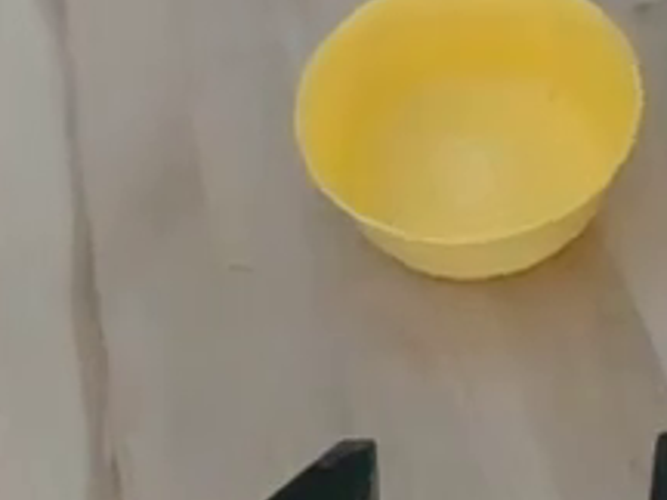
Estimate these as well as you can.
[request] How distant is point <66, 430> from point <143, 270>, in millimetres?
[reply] Close to 67 millimetres.
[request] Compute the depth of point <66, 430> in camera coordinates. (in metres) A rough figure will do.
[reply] 0.36 metres or so.
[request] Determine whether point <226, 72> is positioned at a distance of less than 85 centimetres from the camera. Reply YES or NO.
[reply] YES
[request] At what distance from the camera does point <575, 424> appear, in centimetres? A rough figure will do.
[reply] It's about 32 centimetres away.
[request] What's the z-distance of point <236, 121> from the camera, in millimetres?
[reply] 418 millimetres or so.
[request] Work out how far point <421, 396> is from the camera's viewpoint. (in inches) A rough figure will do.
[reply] It's roughly 13 inches from the lens.
